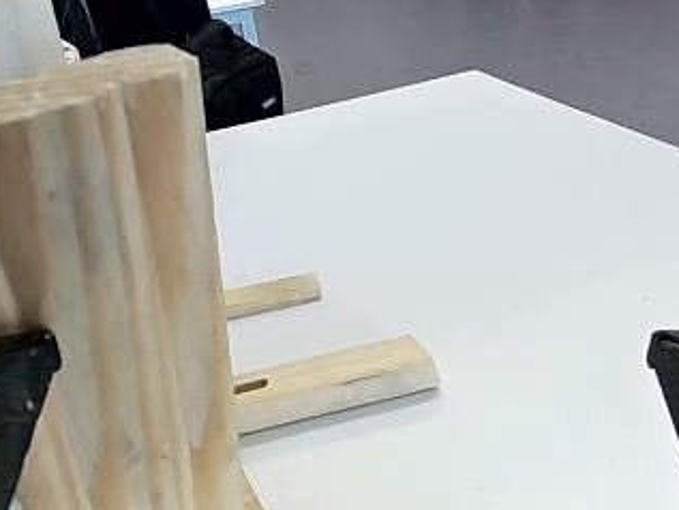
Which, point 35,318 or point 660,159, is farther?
point 660,159

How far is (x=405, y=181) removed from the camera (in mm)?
644

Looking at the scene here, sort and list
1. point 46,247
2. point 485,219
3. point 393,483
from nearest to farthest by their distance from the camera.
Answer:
1. point 46,247
2. point 393,483
3. point 485,219

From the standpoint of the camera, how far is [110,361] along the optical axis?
0.375 feet

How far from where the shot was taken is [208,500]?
0.147 m

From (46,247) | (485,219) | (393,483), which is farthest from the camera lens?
(485,219)

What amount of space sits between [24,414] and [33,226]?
0.027m

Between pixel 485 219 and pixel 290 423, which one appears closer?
pixel 290 423

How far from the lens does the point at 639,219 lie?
50.3cm

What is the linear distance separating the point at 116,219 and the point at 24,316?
0.069ft

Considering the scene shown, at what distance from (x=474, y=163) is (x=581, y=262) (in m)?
0.216

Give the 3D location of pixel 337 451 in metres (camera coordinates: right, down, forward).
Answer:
(-0.001, 0.104, 0.336)

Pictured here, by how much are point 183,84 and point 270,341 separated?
1.121 feet

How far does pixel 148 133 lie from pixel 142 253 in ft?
0.065

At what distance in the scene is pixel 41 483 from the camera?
11.8 cm

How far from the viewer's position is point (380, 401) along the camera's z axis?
14.32 inches

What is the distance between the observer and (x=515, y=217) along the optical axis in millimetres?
540

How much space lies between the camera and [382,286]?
1.580 feet

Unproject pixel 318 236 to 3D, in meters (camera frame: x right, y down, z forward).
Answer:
(-0.018, -0.015, 0.572)

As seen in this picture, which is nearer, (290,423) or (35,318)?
(35,318)

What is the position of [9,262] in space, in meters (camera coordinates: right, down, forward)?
(-0.046, 0.001, 0.092)

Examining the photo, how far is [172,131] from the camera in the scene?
110 millimetres

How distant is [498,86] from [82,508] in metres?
0.824
